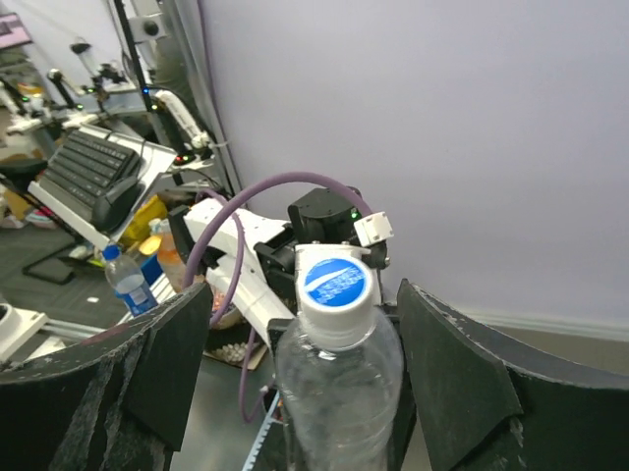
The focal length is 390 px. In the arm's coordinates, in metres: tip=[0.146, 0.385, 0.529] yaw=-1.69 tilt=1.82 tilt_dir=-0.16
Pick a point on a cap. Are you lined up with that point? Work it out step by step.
Cap: pixel (334, 285)
Spot straight below the gripper: (309, 314)
Offset right in the picture ~ 0.012 m
Offset up in the picture ~ 0.004 m
Picture right, in the arm's axes = (cos(yaw), sin(yaw)) = (cos(-1.69), sin(-1.69)) = (-0.119, -0.993)
Picture up, in the arm's axes = (-sin(yaw), cos(yaw)) = (0.993, -0.119)
Move = offset right * picture right + offset up * picture up = 0.012 * (-0.119, -0.993) + 0.004 * (0.993, -0.119) = (0.003, -0.012) m
Goal = tip + move = (0.146, 0.385) + (0.003, -0.012) = (0.149, 0.373) m
Distance to move = sqrt(0.003**2 + (-0.012)**2) = 0.012 m
Lined up (within 0.02 m)? 0.012 < 0.02, so yes
